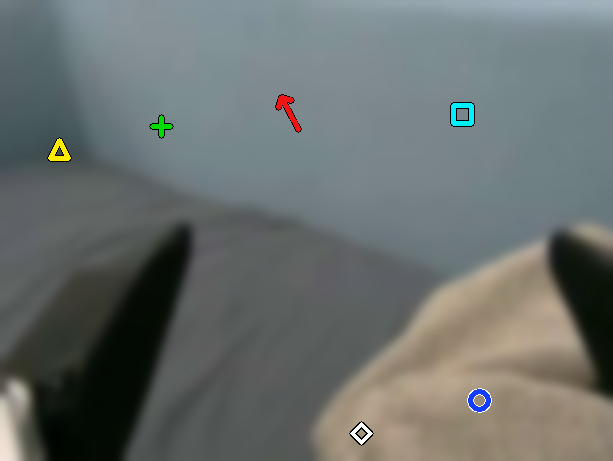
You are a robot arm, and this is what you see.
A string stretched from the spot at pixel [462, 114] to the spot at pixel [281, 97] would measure 34.6 centimeters.
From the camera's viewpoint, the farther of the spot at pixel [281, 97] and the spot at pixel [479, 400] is the spot at pixel [281, 97].
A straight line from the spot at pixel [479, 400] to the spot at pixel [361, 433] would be 10.1 centimeters long.
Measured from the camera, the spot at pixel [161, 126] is 106.1 centimeters away.
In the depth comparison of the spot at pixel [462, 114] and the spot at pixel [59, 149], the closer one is the spot at pixel [462, 114].
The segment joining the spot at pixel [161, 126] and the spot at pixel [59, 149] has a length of 29.5 centimeters.
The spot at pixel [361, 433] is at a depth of 39.2 centimeters.
